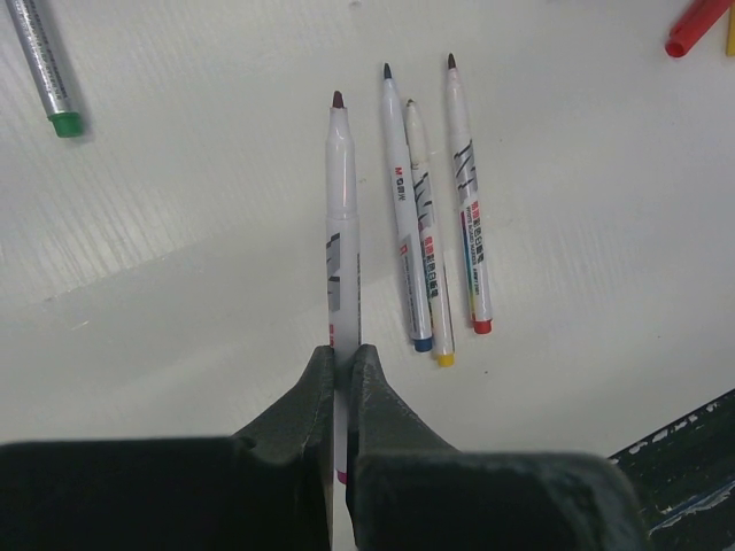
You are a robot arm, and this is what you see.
Query: Depth of the point at (656, 519) from the viewer in millimeters?
Result: I'd estimate 296 millimeters.
Query: I want the depth gap: how far behind the silvery-white pen located at (341, 218) is the point at (365, 181) in millimeters?
Result: The point at (365, 181) is farther by 81 millimeters.
Query: How far away does the point at (679, 60) sit from the point where this was shot in millimeters?
Result: Its depth is about 236 millimeters.
Query: how far away is the point at (311, 232) from the camera in this shot
(Unit: millimeters)
Result: It's about 205 millimeters away.
Query: If I'm looking through this camera, how far away is the point at (218, 243) in millimeters?
Result: That's 196 millimeters.
Query: Estimate depth: the point at (53, 271). (Unit: millimeters)
Result: I'd estimate 182 millimeters.
Query: Guess how far the point at (590, 44) is from the lens. (Unit: millimeters)
Result: The depth is 221 millimeters.
